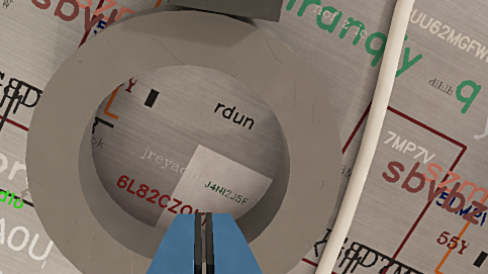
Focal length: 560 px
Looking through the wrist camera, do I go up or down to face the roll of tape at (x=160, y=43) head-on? up
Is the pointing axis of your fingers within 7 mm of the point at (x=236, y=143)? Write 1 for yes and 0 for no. 0
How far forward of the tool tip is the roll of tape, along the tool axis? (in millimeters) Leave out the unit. 75
